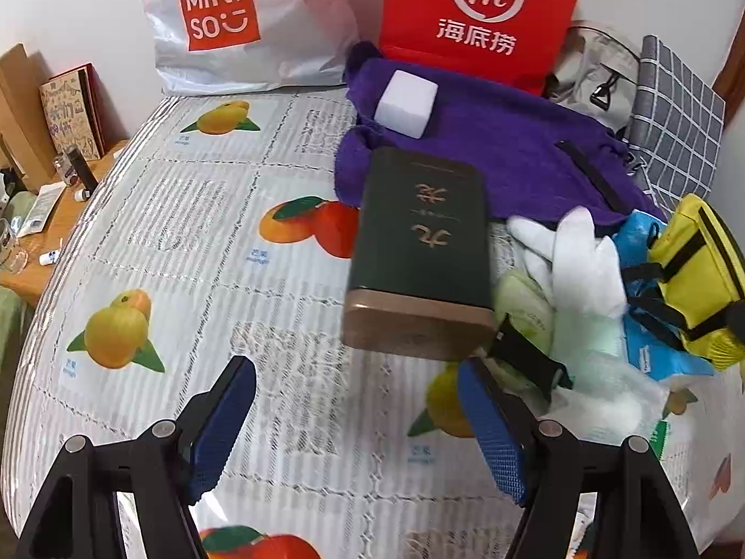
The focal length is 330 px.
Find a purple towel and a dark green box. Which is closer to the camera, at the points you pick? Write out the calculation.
Purple towel: at (504, 142), depth ~ 33.0 cm
Dark green box: at (420, 245), depth ~ 17.4 cm
Compare the depths: 17.4 < 33.0
Answer: dark green box
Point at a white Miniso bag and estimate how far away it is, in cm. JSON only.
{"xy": [232, 6], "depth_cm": 22.1}
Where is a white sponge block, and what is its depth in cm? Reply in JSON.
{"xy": [406, 104], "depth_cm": 29.1}
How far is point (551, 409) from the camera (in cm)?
17.9
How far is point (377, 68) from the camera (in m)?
0.333
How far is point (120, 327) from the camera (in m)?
0.195
